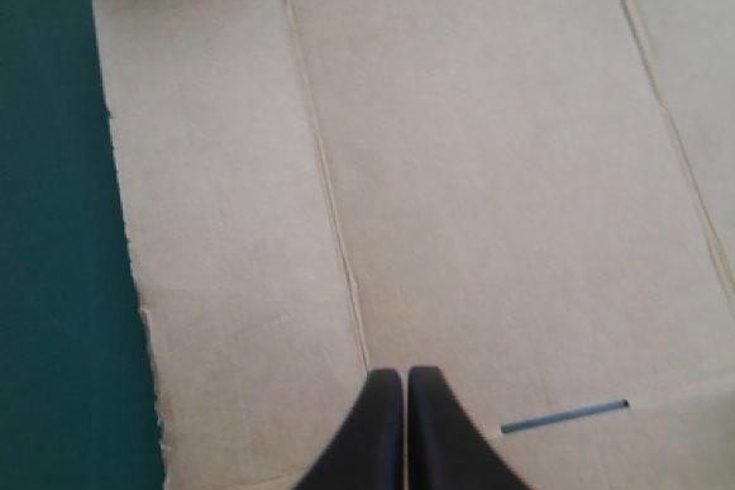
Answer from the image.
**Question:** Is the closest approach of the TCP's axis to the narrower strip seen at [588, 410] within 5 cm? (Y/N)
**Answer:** N

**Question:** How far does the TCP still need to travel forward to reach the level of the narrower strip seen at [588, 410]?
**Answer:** About 0.147 m.

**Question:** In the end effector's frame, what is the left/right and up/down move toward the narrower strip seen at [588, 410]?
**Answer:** Right by 0.088 m; down by 0.103 m.

